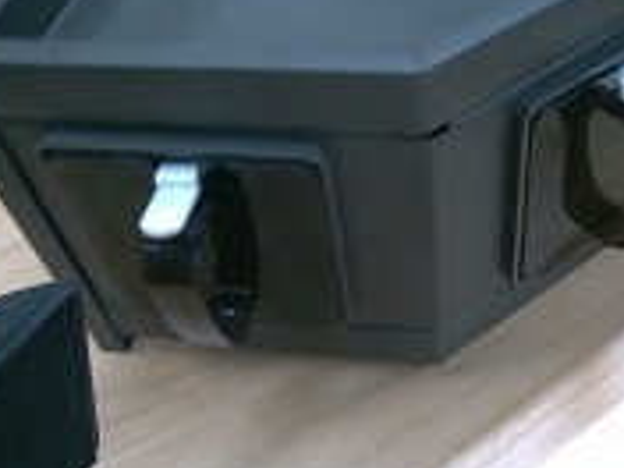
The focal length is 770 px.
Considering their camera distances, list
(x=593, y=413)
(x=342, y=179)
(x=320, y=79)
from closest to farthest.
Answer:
(x=320, y=79) → (x=342, y=179) → (x=593, y=413)

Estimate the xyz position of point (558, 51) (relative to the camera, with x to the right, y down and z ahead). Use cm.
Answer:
(6.9, -5.1, 21.3)

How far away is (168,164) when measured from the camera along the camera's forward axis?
21.5cm

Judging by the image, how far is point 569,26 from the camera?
20.9cm

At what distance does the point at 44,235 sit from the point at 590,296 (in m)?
0.204

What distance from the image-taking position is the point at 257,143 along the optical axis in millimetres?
211

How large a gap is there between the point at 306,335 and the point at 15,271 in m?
0.175

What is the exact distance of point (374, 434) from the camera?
0.888 feet

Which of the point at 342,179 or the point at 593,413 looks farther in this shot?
the point at 593,413

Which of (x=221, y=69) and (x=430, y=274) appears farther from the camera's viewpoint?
(x=430, y=274)

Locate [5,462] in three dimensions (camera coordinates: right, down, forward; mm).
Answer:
(-30, 22, 76)

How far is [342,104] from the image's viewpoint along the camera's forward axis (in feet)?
0.648

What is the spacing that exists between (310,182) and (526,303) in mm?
123

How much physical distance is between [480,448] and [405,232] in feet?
0.287

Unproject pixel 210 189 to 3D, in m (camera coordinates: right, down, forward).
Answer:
(-0.027, -0.012, 0.213)

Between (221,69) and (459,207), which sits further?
(459,207)

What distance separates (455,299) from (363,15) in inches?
3.89

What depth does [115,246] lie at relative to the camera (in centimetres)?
24.9

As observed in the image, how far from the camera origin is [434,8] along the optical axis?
0.253 metres

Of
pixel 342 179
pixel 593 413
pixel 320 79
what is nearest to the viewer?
pixel 320 79

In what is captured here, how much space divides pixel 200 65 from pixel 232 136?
0.071ft

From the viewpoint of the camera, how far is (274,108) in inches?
8.01

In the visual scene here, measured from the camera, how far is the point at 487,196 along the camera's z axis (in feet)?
0.753
